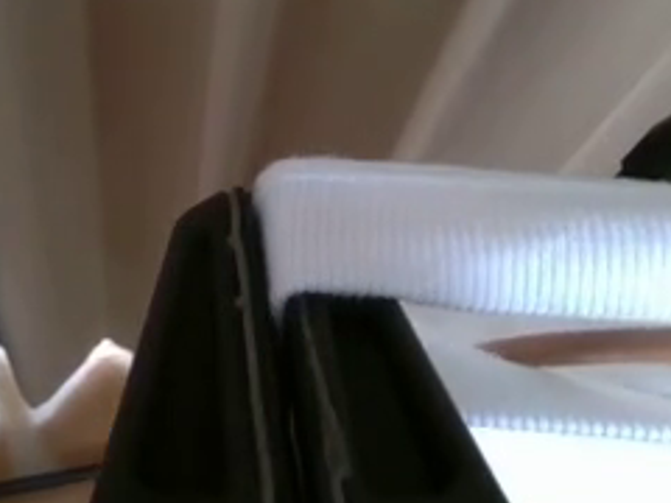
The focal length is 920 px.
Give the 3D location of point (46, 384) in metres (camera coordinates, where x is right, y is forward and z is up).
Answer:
(-0.380, 1.139, -0.176)

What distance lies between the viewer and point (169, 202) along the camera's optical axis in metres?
0.84

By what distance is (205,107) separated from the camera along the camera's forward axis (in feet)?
2.40

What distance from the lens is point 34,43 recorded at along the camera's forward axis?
0.63 meters

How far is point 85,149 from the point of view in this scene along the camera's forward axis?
29.64 inches

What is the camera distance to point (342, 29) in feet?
2.25

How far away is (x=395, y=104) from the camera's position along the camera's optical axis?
784 mm

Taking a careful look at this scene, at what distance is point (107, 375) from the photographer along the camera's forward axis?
48.33 inches

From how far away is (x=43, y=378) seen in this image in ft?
3.69

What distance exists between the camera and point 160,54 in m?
0.67
